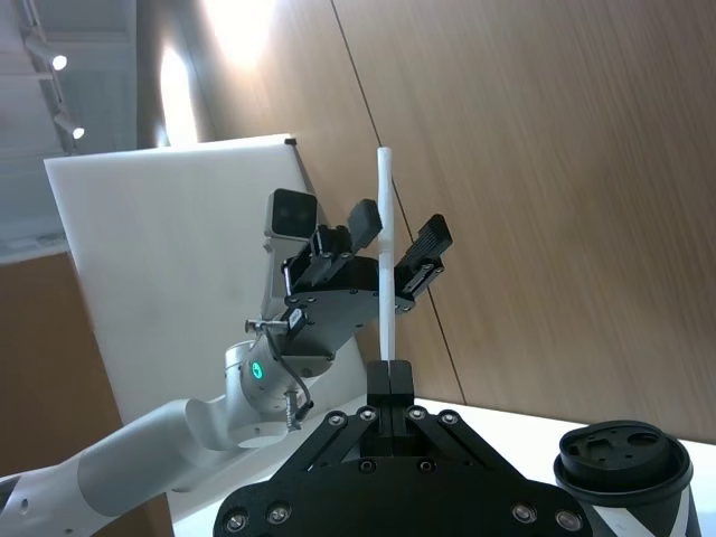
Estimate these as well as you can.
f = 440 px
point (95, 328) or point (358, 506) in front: Point (358, 506)
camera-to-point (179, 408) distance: 40 cm
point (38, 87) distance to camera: 303 cm
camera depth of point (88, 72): 308 cm
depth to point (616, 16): 42 cm
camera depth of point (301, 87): 102 cm
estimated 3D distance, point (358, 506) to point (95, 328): 91 cm
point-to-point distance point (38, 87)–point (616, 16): 375 cm
